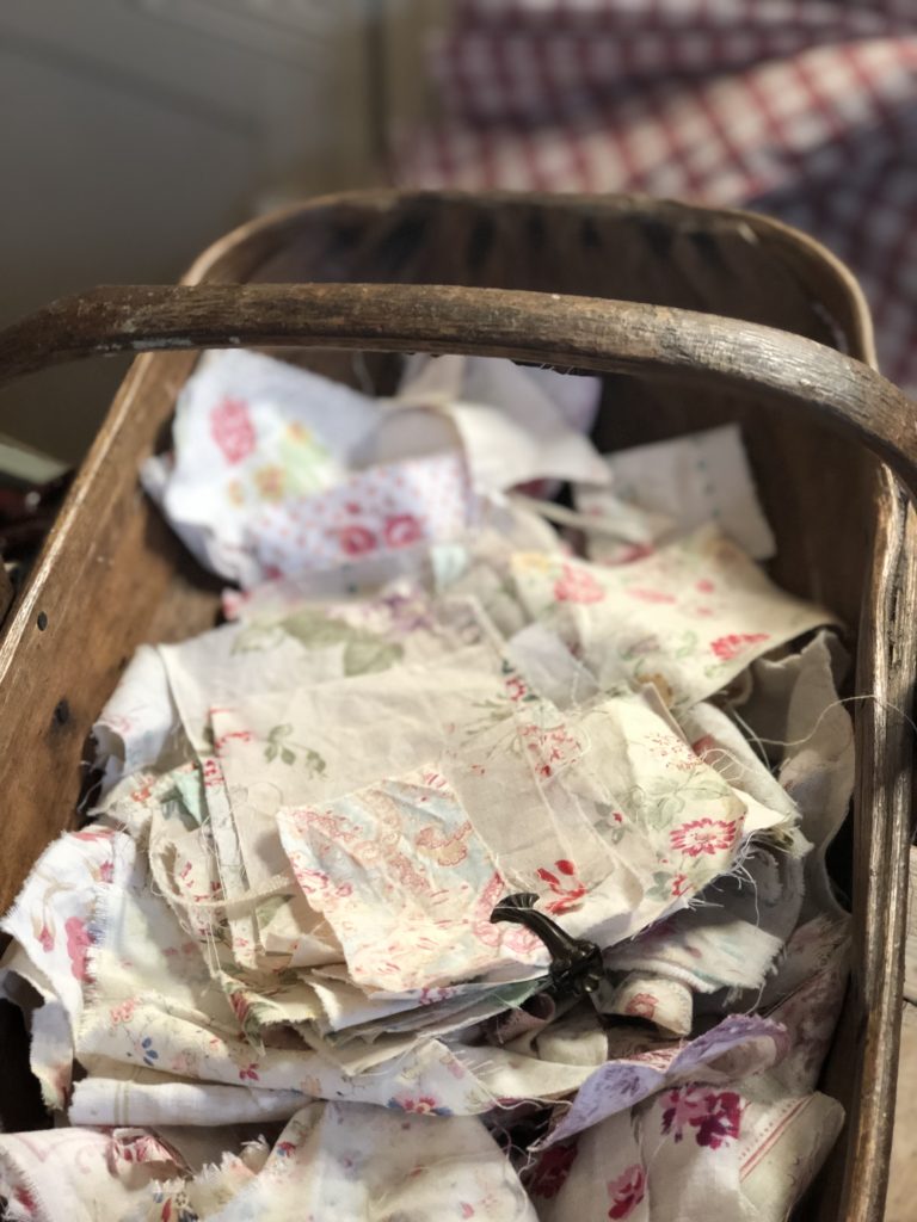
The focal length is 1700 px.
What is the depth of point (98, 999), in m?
0.580
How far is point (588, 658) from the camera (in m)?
0.674
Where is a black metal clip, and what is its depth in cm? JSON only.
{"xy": [560, 945], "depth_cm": 56.1}
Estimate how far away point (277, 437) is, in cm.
78.3
